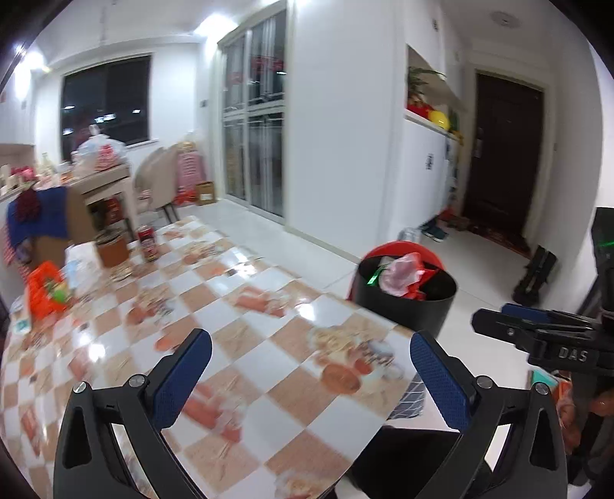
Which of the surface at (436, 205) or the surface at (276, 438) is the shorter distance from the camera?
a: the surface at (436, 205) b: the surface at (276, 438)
b
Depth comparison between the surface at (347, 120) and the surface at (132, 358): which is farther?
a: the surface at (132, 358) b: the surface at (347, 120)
b
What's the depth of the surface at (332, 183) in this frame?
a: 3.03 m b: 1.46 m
b
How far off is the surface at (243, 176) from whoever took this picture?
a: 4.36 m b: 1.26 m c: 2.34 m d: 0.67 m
c
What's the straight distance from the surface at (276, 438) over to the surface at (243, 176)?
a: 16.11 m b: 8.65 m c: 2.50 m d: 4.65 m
c
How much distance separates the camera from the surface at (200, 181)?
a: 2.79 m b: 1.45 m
a
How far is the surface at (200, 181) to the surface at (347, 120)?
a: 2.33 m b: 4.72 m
a
